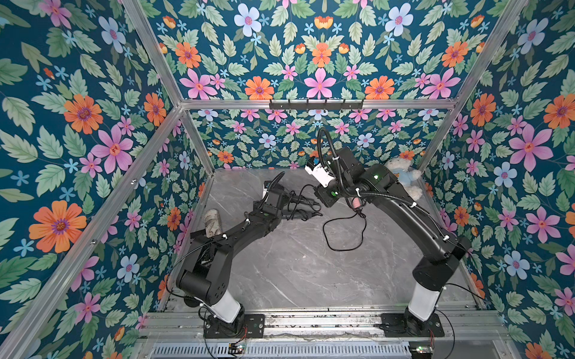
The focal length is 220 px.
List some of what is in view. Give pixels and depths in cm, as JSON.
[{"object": "black hook rail", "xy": [289, 106], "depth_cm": 93.4}]
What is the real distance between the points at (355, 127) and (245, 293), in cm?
86.9
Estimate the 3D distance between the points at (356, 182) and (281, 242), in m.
0.57
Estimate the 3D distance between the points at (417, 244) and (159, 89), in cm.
102.3
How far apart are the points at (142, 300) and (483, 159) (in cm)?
135.4
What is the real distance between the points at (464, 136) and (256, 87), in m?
0.90
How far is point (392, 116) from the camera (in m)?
1.02
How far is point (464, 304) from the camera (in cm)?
81.7
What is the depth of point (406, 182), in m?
1.08
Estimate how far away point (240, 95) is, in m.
0.93
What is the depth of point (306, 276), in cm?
86.4
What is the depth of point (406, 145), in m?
1.15
